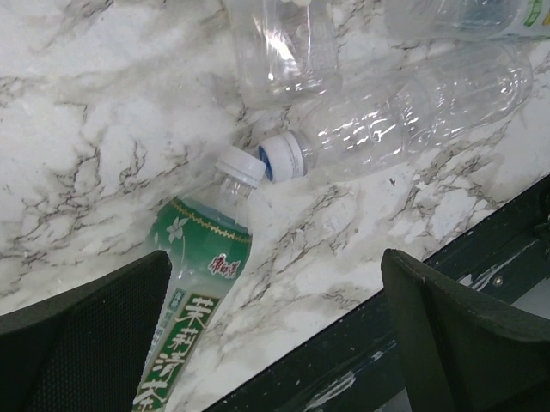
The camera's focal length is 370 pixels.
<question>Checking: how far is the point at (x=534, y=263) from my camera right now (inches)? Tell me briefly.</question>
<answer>The camera is separated from the point at (x=534, y=263) by 16 inches.</answer>
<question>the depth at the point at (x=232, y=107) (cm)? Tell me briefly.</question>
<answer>In this image, the depth of the point at (x=232, y=107) is roughly 26 centimeters.</answer>
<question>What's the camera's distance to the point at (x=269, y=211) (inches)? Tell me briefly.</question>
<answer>The camera is separated from the point at (x=269, y=211) by 12 inches.</answer>
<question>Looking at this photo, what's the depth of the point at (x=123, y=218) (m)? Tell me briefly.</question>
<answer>The point at (x=123, y=218) sits 0.26 meters from the camera.</answer>
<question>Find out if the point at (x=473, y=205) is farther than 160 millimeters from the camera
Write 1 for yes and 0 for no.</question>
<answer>1</answer>
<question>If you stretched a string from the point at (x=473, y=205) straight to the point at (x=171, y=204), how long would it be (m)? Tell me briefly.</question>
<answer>A string stretched from the point at (x=473, y=205) to the point at (x=171, y=204) would measure 0.29 meters.</answer>
